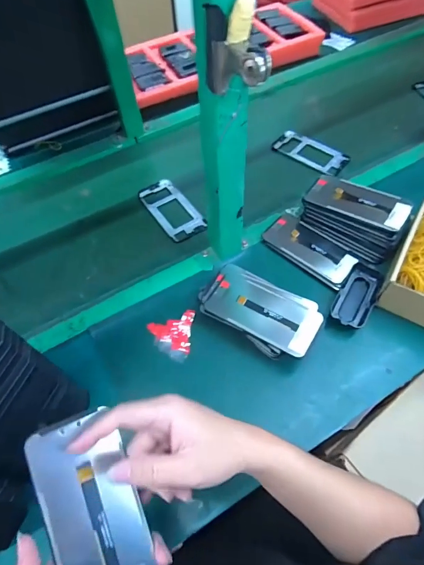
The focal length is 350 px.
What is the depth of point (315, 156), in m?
0.754
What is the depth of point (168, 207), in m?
0.678
